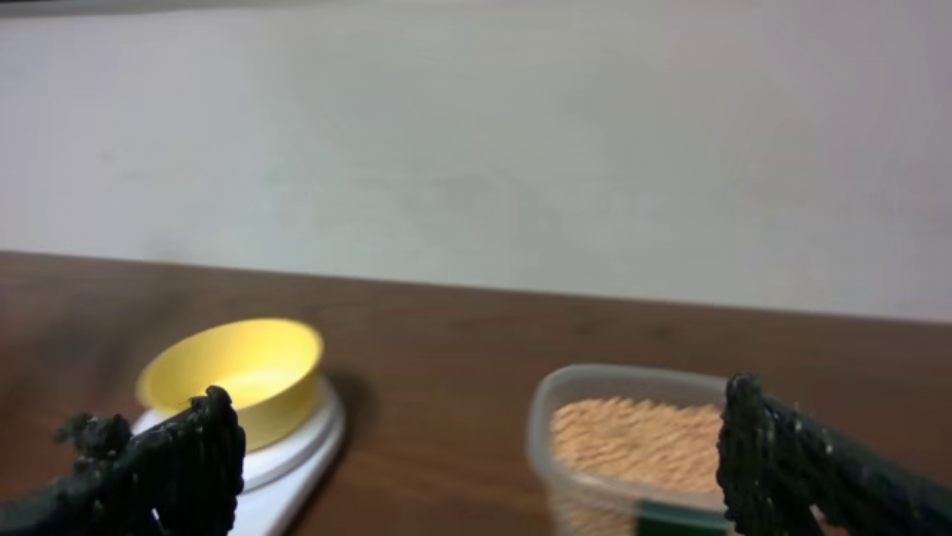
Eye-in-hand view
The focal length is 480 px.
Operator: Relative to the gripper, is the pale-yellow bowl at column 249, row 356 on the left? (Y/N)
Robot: Y.
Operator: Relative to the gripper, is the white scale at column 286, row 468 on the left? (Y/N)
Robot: Y.
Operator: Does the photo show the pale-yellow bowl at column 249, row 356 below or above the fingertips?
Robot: Above.
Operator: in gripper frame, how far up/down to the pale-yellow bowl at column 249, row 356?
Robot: Down 15.8 centimetres.
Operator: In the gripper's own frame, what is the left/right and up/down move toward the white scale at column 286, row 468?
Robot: Left 12.5 centimetres / down 18.5 centimetres.
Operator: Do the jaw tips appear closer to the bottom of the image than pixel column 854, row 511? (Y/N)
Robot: N.
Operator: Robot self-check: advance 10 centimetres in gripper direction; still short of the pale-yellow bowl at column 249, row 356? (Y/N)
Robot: Y.
